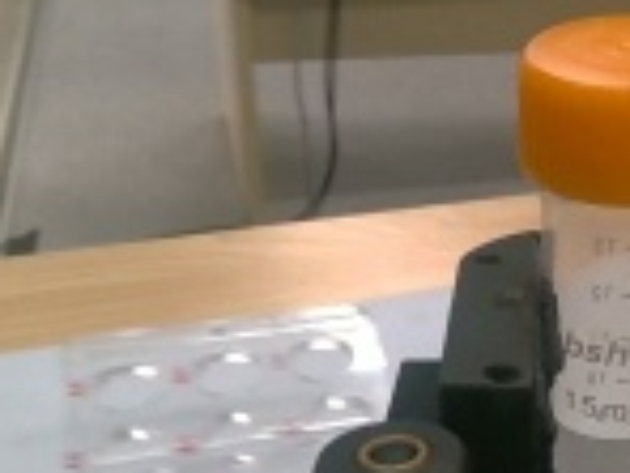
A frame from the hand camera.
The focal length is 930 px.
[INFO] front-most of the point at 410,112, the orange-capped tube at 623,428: the orange-capped tube at 623,428
